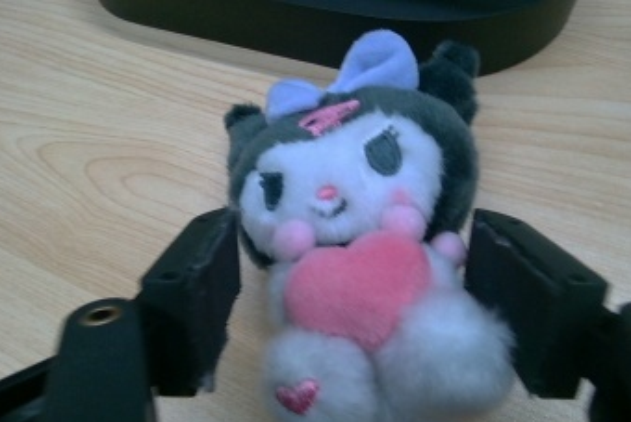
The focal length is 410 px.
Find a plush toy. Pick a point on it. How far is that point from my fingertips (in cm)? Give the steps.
Where the fingertips would meet: pixel (352, 246), depth: about 11.2 cm
Plush toy: pixel (351, 160), depth: about 10.0 cm
Ahead = object depth - fingertip depth = 10.0 - 11.2 = -1.2 cm
Right of the fingertips: about -0.1 cm
Down from the fingertips: about -2.2 cm
Total distance = sqrt(ahead^2 + right^2 + down^2) = sqrt((-1.2)^2 + (-0.1)^2 + (-2.2)^2) = 2.5 cm
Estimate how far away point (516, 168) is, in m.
0.15
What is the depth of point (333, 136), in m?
0.10
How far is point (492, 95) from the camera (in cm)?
17.4
